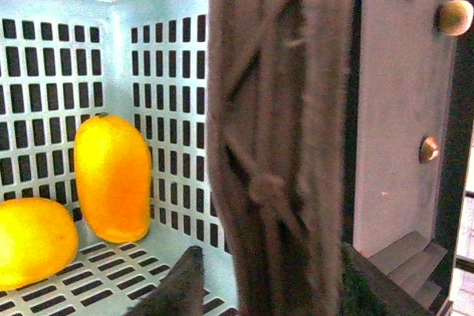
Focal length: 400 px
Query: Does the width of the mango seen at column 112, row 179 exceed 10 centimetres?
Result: no
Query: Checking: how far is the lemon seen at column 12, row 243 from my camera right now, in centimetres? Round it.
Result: roughly 27 centimetres
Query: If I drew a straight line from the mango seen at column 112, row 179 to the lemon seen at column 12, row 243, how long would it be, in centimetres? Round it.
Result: roughly 8 centimetres
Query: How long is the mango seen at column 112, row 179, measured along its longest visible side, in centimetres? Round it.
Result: roughly 11 centimetres
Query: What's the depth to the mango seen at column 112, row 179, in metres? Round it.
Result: roughly 0.32 metres
